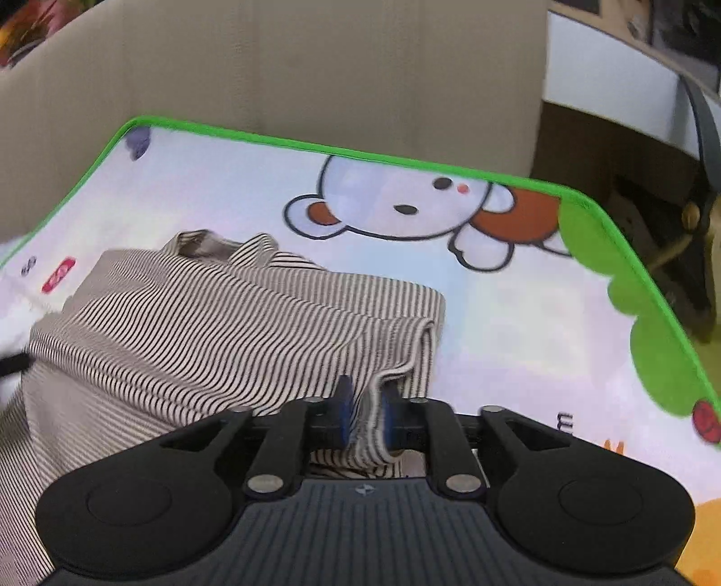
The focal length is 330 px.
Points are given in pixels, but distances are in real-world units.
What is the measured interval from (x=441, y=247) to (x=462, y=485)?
0.22 m

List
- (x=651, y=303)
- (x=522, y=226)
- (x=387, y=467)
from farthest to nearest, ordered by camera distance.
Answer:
(x=522, y=226) → (x=651, y=303) → (x=387, y=467)

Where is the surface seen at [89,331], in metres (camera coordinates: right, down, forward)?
(-0.158, 0.013, 0.154)

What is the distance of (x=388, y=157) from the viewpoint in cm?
32.3

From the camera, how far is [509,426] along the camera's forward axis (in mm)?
82

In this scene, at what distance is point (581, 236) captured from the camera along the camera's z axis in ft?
0.79

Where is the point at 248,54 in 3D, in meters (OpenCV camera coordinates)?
(-0.124, -0.280, 0.289)

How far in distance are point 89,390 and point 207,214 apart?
0.21 meters

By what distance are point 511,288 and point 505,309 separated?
2.2 cm

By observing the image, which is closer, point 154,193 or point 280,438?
point 280,438

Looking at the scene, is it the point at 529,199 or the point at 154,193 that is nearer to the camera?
the point at 529,199

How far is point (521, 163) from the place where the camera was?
14.23 inches

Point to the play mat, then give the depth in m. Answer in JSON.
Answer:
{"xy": [518, 315], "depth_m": 0.209}

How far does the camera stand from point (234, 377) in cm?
14.4

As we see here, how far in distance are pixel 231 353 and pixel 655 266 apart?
765 millimetres

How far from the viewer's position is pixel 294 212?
30.0 centimetres

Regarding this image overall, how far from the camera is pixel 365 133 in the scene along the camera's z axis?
35.0 cm

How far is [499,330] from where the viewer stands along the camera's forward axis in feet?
0.66
